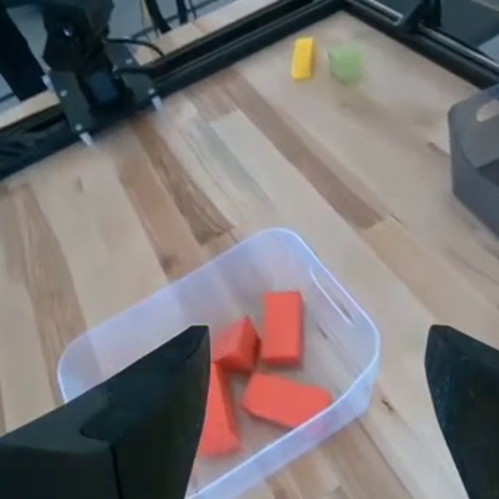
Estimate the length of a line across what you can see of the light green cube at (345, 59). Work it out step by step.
Physical size ≈ 4.4 cm
Edge pixels: (345, 46), (345, 83)
Apparent size = 83 − 46 = 37 px
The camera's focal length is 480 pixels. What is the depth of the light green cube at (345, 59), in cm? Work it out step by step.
Distance = focal length × physical size / apparent size = 480 × 4.4 / 37 = 57.1 cm
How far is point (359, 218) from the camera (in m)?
0.460
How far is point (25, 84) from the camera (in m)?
0.972
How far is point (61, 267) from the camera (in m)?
0.511
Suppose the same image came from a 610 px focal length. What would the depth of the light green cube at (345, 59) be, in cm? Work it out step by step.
Distance = focal length × physical size / apparent size = 610 × 4.4 / 37 = 72.5 cm
